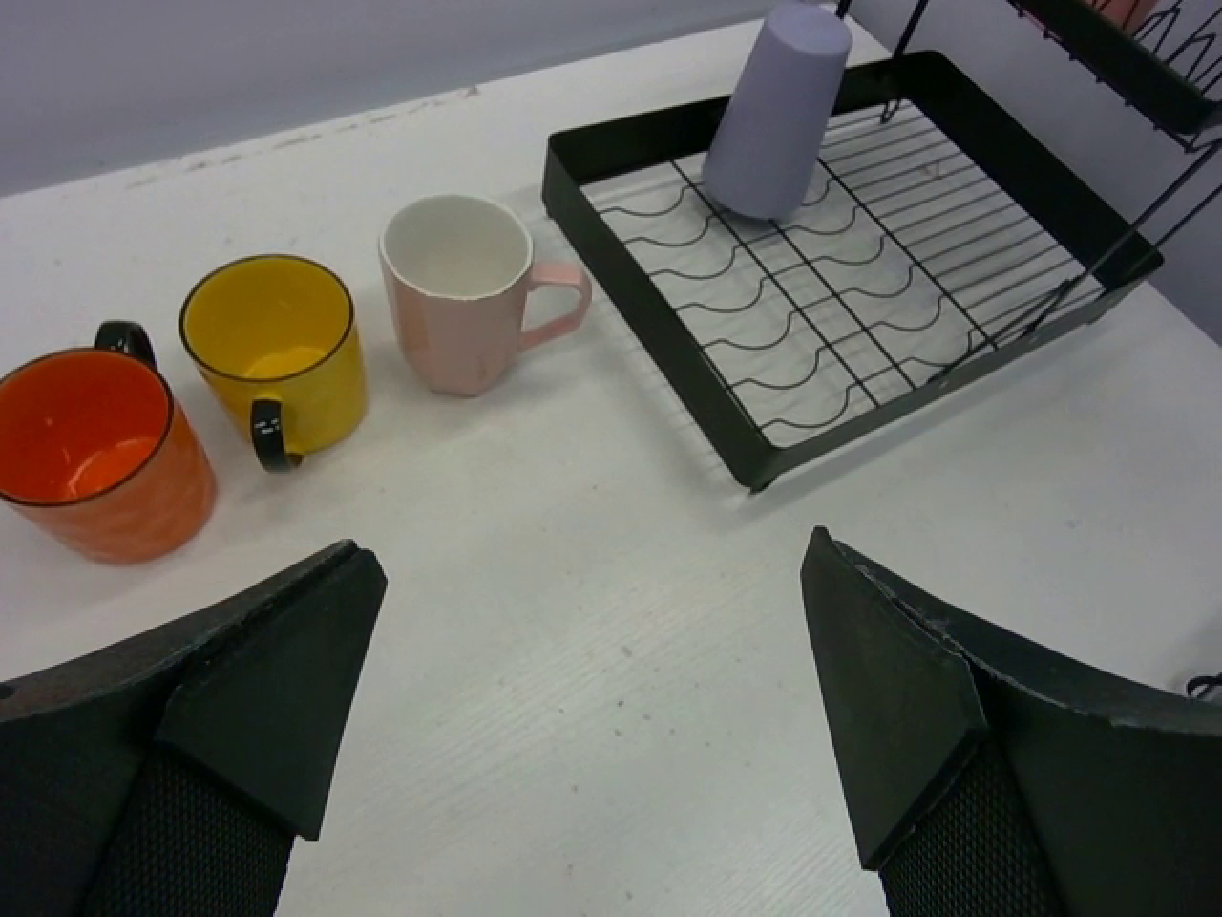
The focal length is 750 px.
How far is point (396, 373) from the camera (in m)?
0.489
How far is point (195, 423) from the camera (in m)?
0.448
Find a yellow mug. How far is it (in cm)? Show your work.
Position in the image: (270, 319)
Endpoints: (232, 262), (338, 439)
Size in pixels = √((338 - 232)² + (439 - 262)²) = 206 px
True size ≈ 11.2 cm
Depth = focal length · true size / size in pixels = 750 · 11.2 / 206 = 40.8 cm
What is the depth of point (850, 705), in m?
0.116
